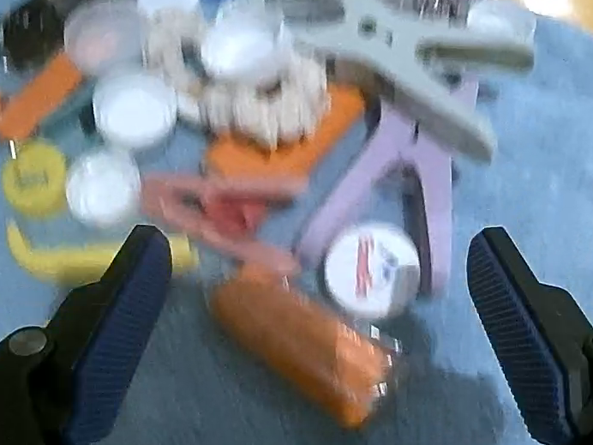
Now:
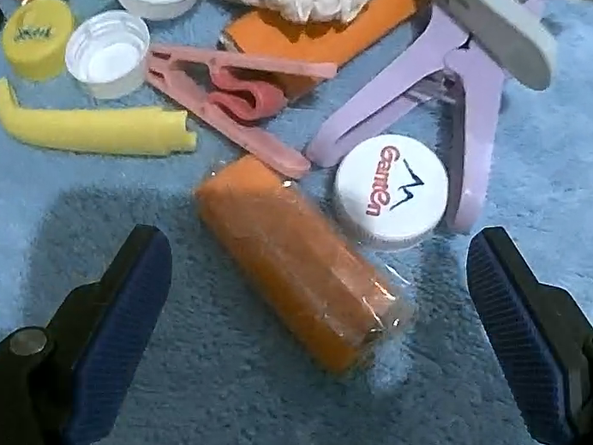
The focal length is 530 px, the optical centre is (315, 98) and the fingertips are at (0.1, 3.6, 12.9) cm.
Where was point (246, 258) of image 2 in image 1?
[262, 349]
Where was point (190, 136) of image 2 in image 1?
[193, 255]
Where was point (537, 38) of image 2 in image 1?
[476, 123]
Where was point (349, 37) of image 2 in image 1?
[313, 147]
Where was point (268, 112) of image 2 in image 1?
[256, 225]
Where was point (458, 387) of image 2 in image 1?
[459, 421]
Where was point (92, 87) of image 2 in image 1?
[95, 223]
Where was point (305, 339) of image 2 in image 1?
[323, 406]
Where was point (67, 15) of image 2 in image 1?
[58, 156]
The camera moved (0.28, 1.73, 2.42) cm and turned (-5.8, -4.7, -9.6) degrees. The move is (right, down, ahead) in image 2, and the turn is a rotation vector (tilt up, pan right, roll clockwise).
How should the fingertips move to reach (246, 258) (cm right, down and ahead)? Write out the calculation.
Match in image 1: (262, 349)
Lens distortion: too large to triangulate
Depth ≈ 12.9 cm
Right of the camera = (x - centre x) * depth / focal length = (246 - 315) * 12.9 / 530 = -1.7 cm
Down from the camera = (y - centre y) * depth / focal length = (258 - 98) * 12.9 / 530 = 3.9 cm
Offset = (right, down, depth) - fingertips = (-1.7, 3.9, 12.9) - (0.1, 3.6, 12.9) = (-1.8, 0.3, 0.0) cm
Between the fingers? yes
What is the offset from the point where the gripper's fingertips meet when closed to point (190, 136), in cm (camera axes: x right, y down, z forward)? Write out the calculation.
Match in image 1: (193, 255)
Lens distortion: too large to triangulate
Depth ≈ 14.9 cm
Right of the camera = (x - centre x) * depth / focal length = (190 - 315) * 14.9 / 530 = -3.5 cm
Down from the camera = (y - centre y) * depth / focal length = (136 - 98) * 14.9 / 530 = 1.1 cm
Offset = (right, down, depth) - fingertips = (-3.5, 1.1, 14.9) - (0.1, 3.6, 12.9) = (-3.6, -2.5, 2.0) cm
Between the fingers? no
